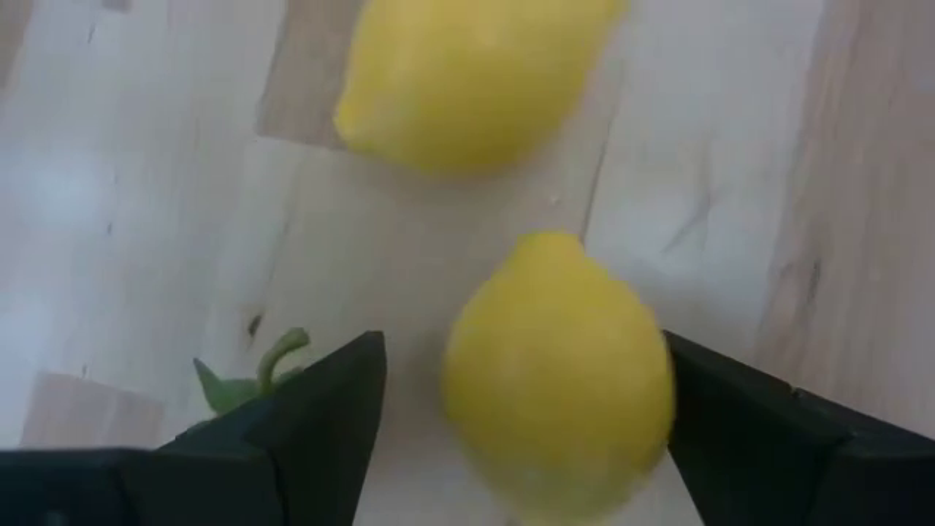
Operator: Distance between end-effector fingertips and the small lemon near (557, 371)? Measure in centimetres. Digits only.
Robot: 2.8
